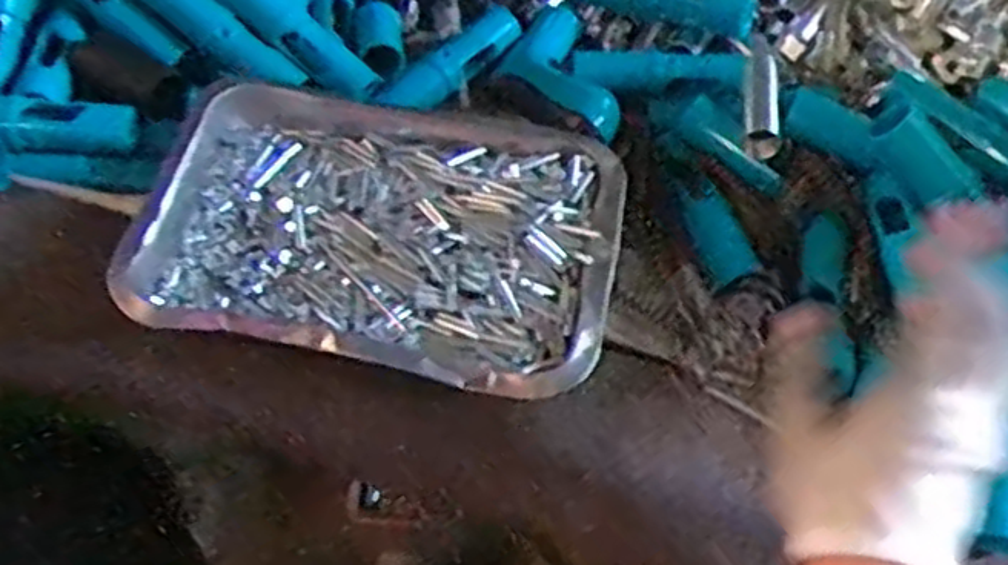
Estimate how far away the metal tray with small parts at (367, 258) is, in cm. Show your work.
Edges: (152, 190), (614, 281)
Actual span ~ 26.2 cm
Apparent span = sqrt((614 - 152)**2 + (281 - 190)**2) = 471 px
Focal length ~ 990 px
Distance from the camera = focal length * actual span / apparent span = 990 * 26.2 / 471 = 55.1 cm
